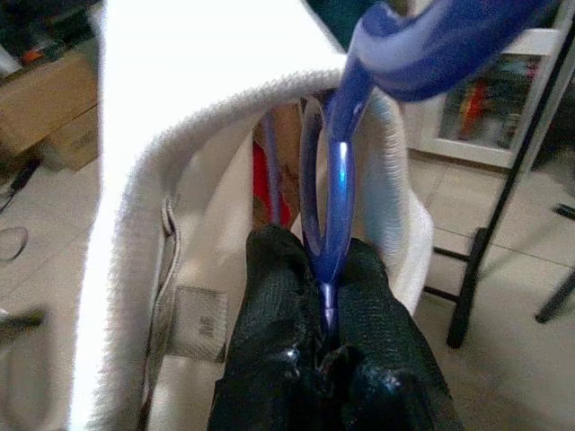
Operator: Please tell me the depth of the spot at (482, 39) as seen from the camera.
A) 1.0 inches
B) 0.3 inches
C) 1.9 inches
D) 0.6 inches
Robot: C
Operator: Which one is more in the foreground, the spot at (424, 222) or the spot at (384, 348)?
A) the spot at (424, 222)
B) the spot at (384, 348)
Robot: B
Operator: Give me the depth of the spot at (507, 251).
A) 23.0 inches
B) 13.9 inches
C) 37.9 inches
Robot: C
Operator: how far past the spot at (173, 263) is the spot at (517, 391), depth-wise
A) 58.3 inches
B) 13.8 inches
C) 28.4 inches
D) 6.7 inches
Robot: C
Operator: How far away from the viewer does the spot at (303, 297) sit?
A) 2.6 inches
B) 4.0 inches
Robot: A
Operator: I'd like to know the distance between the spot at (303, 297) and the spot at (384, 348).
Robot: 0.6 inches
